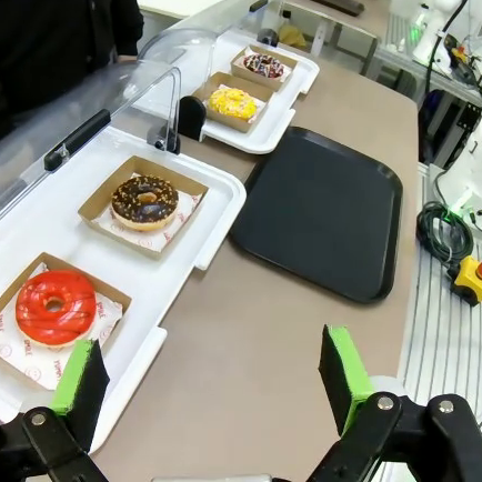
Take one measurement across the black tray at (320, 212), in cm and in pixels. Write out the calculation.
Real span ≈ 26.7 cm
Opposite edges: (247, 177), (397, 246)
Span in the image = sqrt((397 - 247)^2 + (246 - 177)^2) = 165 px
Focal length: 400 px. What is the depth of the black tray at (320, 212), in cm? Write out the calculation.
Distance from the camera = focal length * real span / span in the image = 400 * 26.7 / 165 = 64.7 cm
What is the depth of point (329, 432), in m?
0.397
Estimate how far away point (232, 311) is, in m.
0.485
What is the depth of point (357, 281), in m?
0.534
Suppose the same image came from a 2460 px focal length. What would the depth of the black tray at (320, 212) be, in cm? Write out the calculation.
Distance from the camera = focal length * real span / span in the image = 2460 * 26.7 / 165 = 398.1 cm
